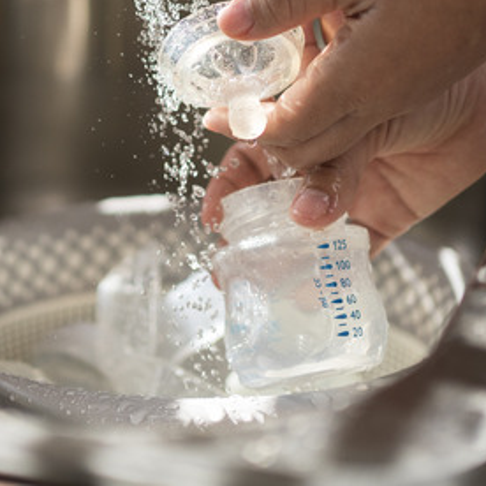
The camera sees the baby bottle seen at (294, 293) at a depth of 903 millimetres.
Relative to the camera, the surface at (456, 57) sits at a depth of 827 millimetres.
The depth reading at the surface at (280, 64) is 914 millimetres.
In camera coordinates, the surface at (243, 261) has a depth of 927 millimetres.
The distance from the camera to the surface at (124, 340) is 1021 millimetres.
